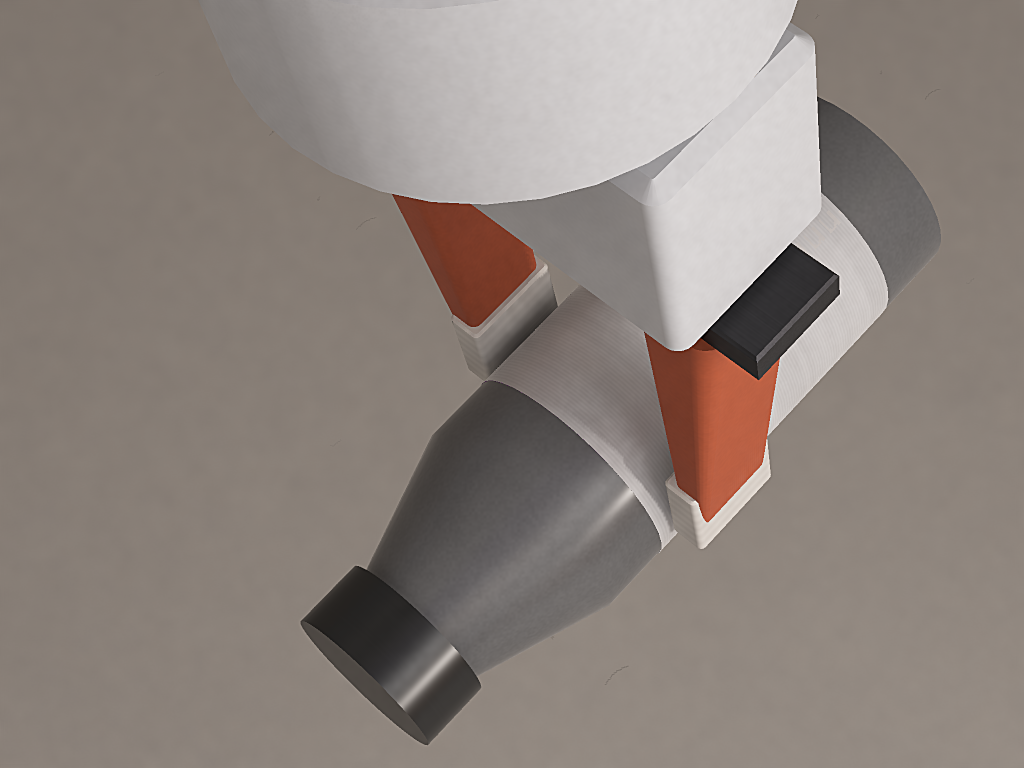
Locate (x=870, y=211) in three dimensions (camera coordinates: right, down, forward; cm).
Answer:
(6.2, -3.0, 38.1)

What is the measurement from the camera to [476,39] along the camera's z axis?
0.745ft

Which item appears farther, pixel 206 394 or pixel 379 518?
pixel 206 394

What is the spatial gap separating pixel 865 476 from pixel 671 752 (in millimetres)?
167

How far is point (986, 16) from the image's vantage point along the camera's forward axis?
3.795 feet

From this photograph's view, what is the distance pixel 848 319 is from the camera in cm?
38.4

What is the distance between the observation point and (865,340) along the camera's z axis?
0.96 m

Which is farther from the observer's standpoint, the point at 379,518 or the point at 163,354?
the point at 163,354

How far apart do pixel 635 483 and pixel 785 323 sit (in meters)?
0.08

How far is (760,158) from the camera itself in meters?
0.27

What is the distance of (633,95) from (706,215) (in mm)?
30

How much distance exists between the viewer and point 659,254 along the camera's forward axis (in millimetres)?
268

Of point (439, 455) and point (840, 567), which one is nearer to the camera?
point (439, 455)

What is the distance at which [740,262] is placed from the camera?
285 mm

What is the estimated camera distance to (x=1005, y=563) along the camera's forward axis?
0.85m

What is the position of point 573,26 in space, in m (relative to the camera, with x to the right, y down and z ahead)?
(0.006, -0.037, 0.228)

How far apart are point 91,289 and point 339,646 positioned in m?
0.65
